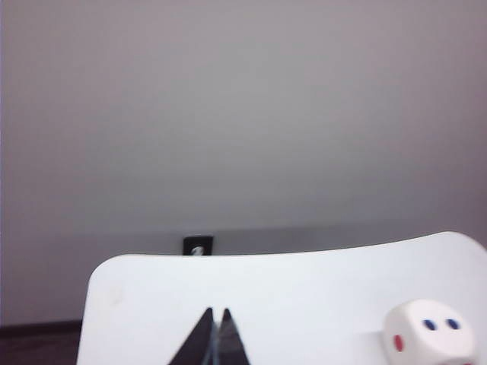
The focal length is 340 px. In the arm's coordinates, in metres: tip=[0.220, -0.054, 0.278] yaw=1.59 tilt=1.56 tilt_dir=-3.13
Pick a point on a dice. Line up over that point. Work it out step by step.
Dice: at (428, 338)
Spot straight below the gripper: below the image
Offset right in the image ~ 0.240 m
Offset up in the image ~ 0.200 m
Image right, in the arm's axes = (cos(yaw), sin(yaw)) = (cos(1.59), sin(1.59)) = (-0.019, 1.000)
Image up, in the arm's axes = (-sin(yaw), cos(yaw)) = (-1.000, -0.019)
Move = offset right * image right + offset up * image up = 0.240 * (-0.019, 1.000) + 0.200 * (-1.000, -0.019) = (-0.205, 0.236) m
Goal = tip + move = (0.220, -0.054) + (-0.205, 0.236) = (0.015, 0.182) m
Length of the move = sqrt((-0.205)**2 + 0.236**2) = 0.313 m
Lined up before moving (within 0.02 m)? 0.313 >= 0.02, so no
